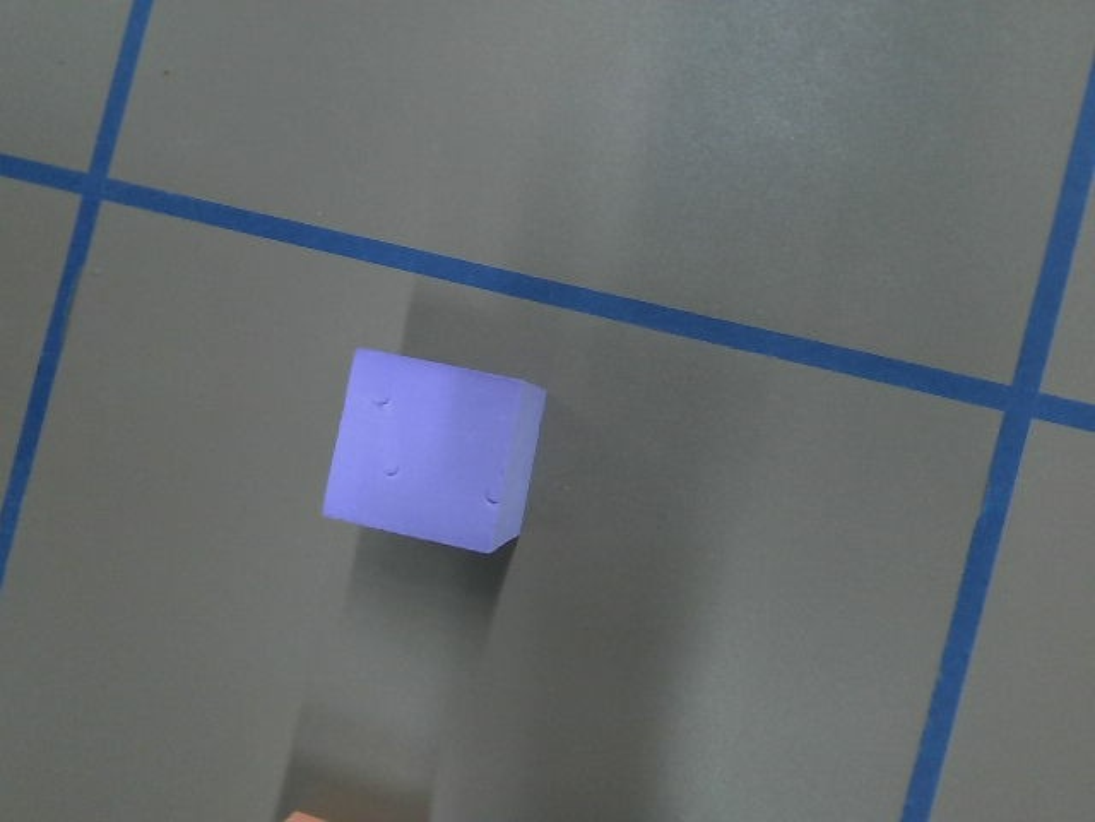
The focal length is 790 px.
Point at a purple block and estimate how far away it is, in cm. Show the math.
Position in the image: (435, 449)
Endpoints: (417, 537), (453, 367)
Apparent size = √((453 − 417)² + (537 − 367)²) = 174 px
True size ≈ 5.9 cm
Depth = focal length × true size / apparent size = 790 × 5.9 / 174 = 26.8 cm
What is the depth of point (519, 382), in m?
0.268
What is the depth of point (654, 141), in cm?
32.3
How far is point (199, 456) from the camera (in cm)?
34.6
